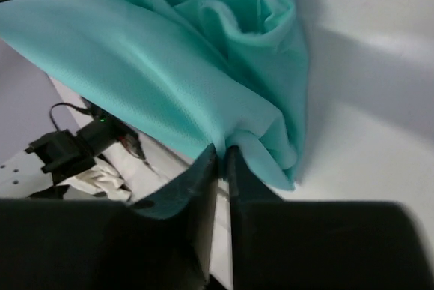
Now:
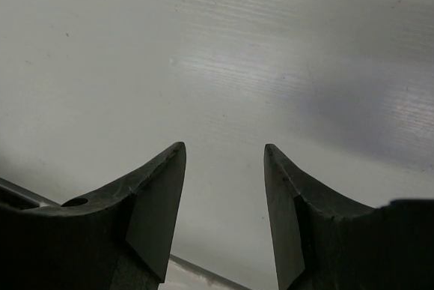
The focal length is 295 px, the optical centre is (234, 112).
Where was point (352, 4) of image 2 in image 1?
out of view
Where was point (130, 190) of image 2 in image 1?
on the gripper
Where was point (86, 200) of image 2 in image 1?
on the gripper
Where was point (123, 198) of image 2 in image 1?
on the gripper
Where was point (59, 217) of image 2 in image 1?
on the gripper
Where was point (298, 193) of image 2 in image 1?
on the gripper
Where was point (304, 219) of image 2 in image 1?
on the gripper
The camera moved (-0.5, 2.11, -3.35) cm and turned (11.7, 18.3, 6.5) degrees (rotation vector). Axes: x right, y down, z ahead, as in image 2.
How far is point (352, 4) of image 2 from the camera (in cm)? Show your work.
Same point in image 1: out of view, so can't triangulate
Depth by eye ≈ 16.5 cm
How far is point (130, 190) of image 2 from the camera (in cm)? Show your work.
Same point in image 1: it moves with the camera, so can't triangulate
Depth by eye ≈ 8.6 cm
